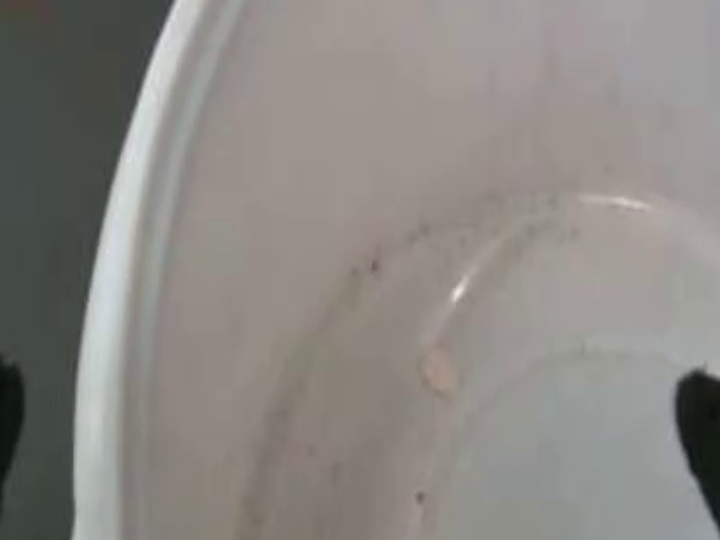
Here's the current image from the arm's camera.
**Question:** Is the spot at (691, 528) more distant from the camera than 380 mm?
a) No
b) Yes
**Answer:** a

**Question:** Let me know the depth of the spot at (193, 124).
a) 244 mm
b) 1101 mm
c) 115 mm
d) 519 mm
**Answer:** c

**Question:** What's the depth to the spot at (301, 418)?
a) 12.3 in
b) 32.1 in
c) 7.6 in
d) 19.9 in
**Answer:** c

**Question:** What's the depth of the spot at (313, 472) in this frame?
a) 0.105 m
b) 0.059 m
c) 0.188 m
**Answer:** c

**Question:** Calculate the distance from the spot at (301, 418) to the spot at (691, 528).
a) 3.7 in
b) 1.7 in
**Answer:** a

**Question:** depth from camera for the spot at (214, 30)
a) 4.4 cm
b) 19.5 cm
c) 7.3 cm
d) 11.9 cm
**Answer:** d

